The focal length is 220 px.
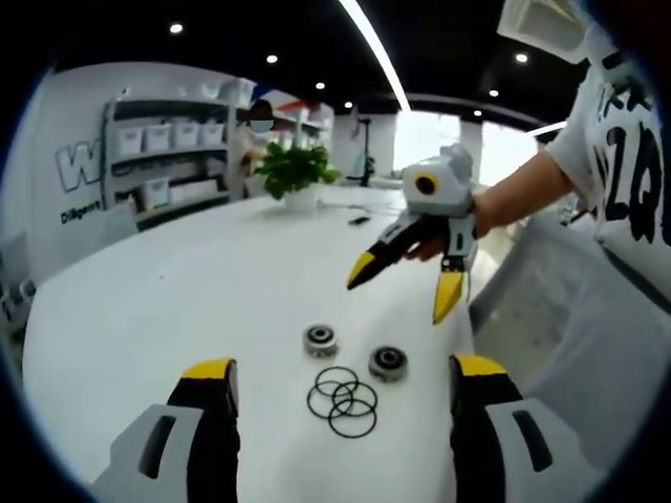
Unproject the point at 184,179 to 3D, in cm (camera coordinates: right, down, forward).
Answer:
(-185.7, -92.2, 203.9)

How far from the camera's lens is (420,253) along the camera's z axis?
0.29 meters

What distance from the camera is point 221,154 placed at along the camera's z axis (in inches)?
91.62

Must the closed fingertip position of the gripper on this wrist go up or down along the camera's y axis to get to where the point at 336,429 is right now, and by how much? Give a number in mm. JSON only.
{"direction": "down", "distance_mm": 93}

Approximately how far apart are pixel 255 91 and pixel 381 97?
263.9 centimetres

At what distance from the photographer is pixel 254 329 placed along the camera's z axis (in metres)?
0.27

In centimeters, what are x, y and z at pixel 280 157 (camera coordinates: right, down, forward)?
(-24.5, -40.4, 81.4)

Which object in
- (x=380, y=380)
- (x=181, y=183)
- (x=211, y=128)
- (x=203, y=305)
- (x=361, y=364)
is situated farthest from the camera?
(x=181, y=183)

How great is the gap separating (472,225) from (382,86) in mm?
4957

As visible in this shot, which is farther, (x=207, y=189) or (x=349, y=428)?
(x=207, y=189)

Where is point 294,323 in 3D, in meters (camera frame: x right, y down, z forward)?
(-0.064, 0.090, 0.291)

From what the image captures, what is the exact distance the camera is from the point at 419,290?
1.228ft

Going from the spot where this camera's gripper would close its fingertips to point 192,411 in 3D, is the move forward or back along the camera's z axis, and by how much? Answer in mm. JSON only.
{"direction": "back", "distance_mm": 61}

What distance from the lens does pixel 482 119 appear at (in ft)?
11.30

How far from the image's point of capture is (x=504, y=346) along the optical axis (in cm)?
22.5

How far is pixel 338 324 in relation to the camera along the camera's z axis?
29.3 cm

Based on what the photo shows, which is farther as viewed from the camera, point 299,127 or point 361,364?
point 299,127

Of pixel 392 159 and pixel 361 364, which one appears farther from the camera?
pixel 392 159

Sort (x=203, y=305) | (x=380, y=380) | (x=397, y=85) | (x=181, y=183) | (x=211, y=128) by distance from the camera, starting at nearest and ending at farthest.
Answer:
(x=380, y=380), (x=203, y=305), (x=211, y=128), (x=181, y=183), (x=397, y=85)

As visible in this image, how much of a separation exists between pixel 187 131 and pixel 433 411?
2570mm

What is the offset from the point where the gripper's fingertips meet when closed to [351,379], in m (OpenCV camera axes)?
(0.008, 0.070, 0.093)

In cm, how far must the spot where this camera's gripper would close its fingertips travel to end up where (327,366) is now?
12.7

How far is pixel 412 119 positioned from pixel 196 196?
14.703 ft

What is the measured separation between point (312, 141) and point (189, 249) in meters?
3.91

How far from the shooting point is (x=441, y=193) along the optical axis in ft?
0.72

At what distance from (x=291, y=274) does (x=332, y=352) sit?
21.2 cm

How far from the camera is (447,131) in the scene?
12.666 ft
